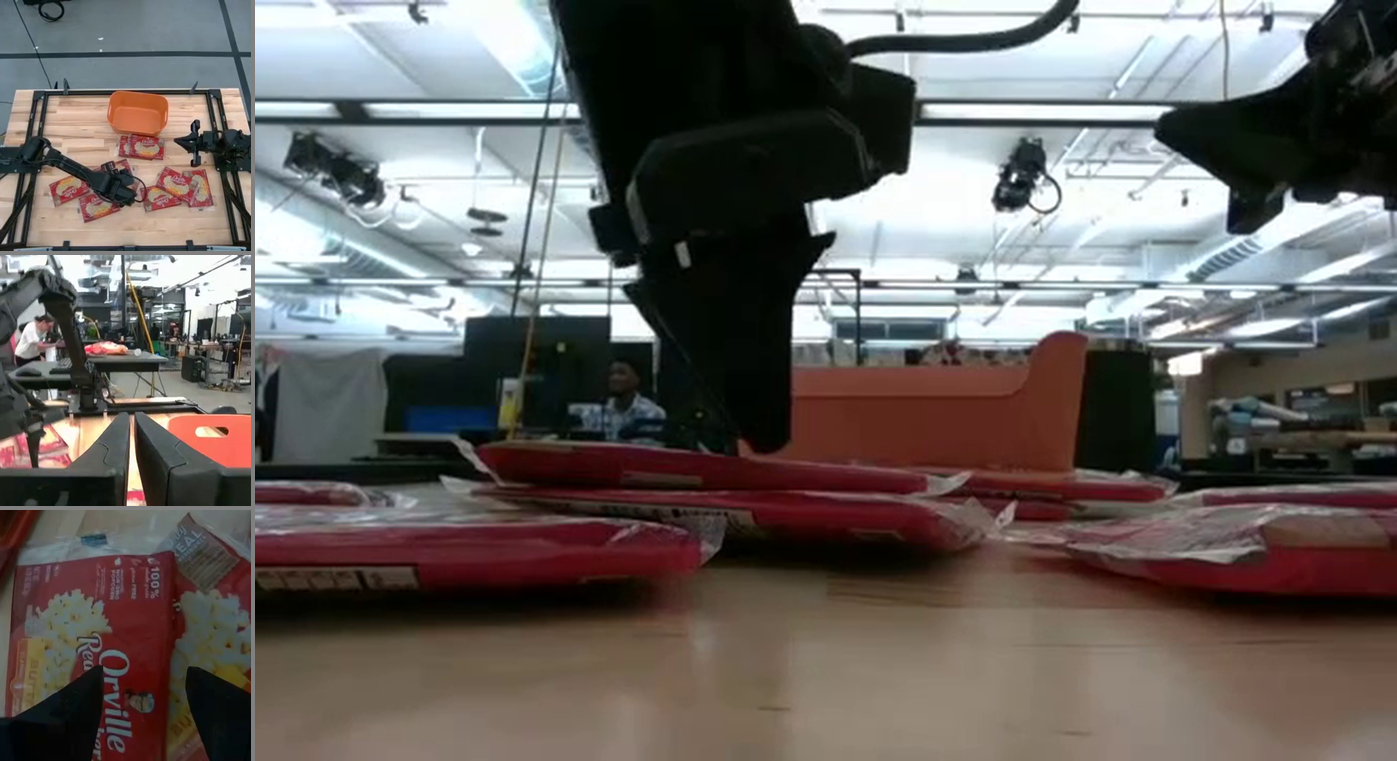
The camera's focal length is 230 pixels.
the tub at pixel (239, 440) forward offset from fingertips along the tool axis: 245 mm.
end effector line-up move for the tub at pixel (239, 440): Right 217 mm and down 186 mm.
